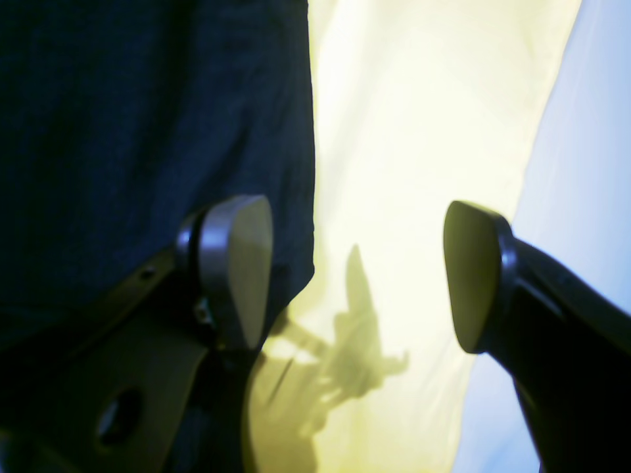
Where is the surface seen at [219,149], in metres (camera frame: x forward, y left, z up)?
(0.199, 0.050, 0.047)

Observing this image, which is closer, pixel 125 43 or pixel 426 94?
pixel 125 43

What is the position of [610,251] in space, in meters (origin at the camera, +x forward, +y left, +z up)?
(0.367, -0.329, -0.016)

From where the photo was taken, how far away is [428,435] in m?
0.27

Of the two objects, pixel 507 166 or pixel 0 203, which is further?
pixel 507 166

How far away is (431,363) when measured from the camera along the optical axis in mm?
271

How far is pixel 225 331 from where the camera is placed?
0.09 metres

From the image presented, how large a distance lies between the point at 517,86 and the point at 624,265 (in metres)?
0.26

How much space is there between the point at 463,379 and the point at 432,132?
19.9cm

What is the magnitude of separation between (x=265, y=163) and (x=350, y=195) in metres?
0.06

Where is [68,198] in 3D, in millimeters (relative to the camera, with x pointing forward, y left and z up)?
(175, 111, 17)

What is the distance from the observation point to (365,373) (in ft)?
0.81

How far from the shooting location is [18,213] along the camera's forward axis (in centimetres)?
16.8

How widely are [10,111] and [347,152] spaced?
6.42 inches

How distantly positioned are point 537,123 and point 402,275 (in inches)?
7.61

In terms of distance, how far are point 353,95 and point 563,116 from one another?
227 millimetres

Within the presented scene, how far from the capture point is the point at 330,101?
22.5cm

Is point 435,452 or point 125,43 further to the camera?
point 435,452

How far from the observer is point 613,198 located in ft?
1.19

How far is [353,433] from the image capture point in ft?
0.81

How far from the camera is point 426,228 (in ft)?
0.86
